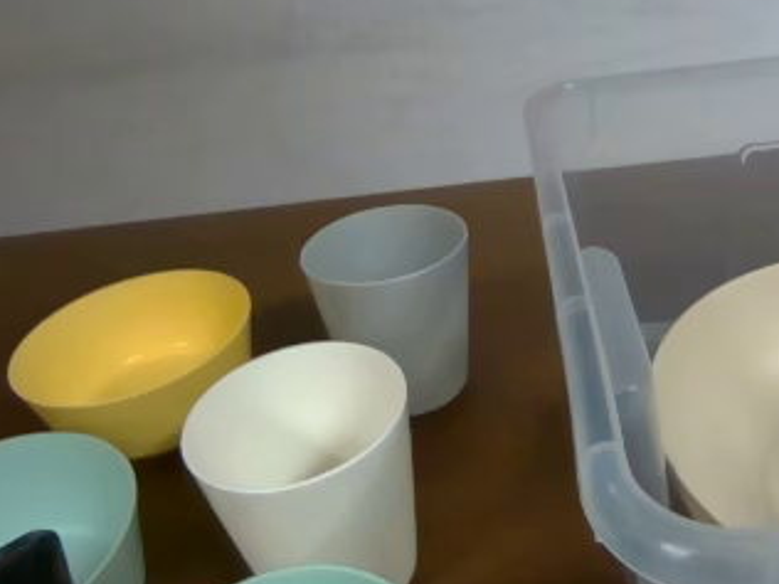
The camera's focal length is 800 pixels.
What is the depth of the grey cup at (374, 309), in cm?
36.2
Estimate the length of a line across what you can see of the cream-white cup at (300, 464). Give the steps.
Actual size ≈ 7.2 cm
Edges: (186, 464), (410, 464)
Apparent size = 410 - 186 = 224 px
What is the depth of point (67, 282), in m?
0.57
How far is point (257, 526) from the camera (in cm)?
24.7
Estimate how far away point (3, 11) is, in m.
0.57
